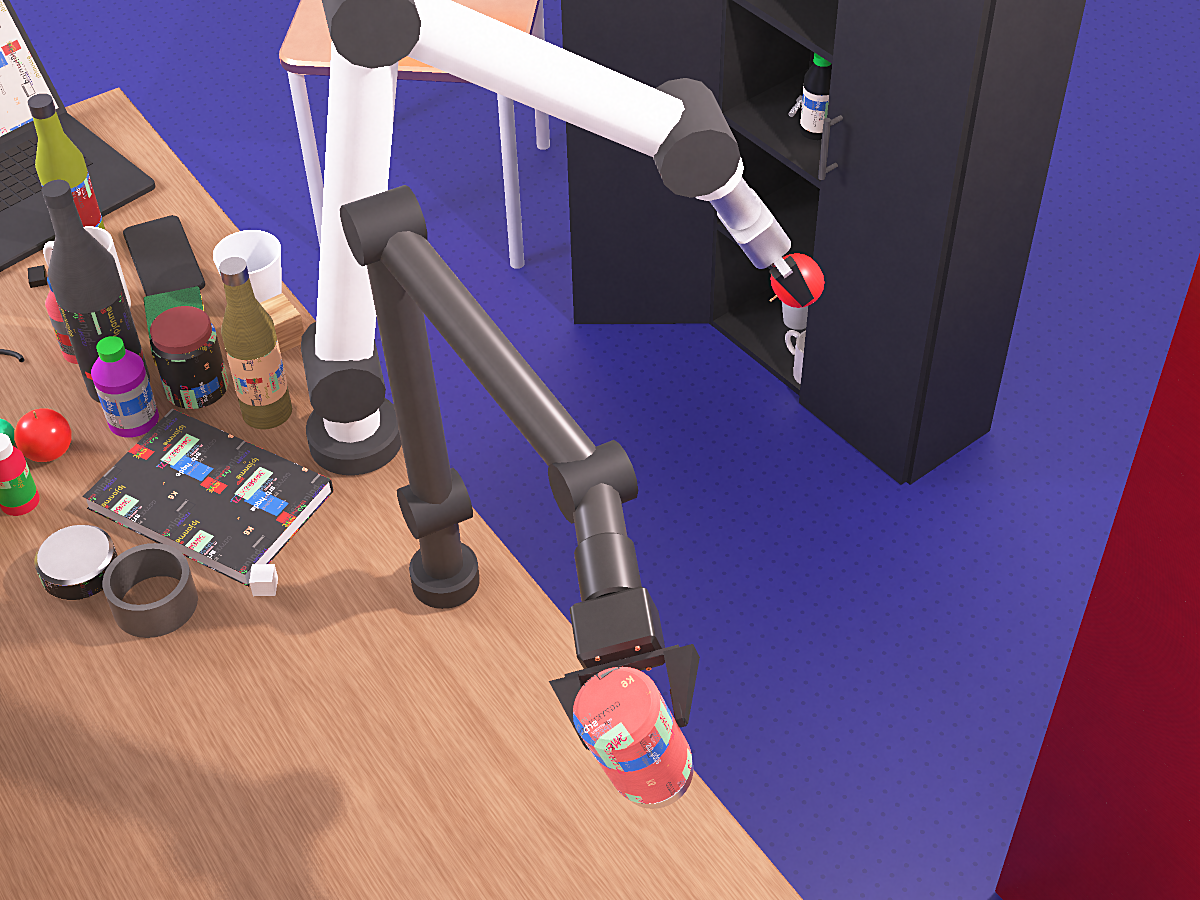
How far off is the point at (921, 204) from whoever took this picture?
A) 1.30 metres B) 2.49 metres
B
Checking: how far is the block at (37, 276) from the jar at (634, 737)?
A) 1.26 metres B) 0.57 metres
A
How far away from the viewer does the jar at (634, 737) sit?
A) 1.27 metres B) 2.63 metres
A
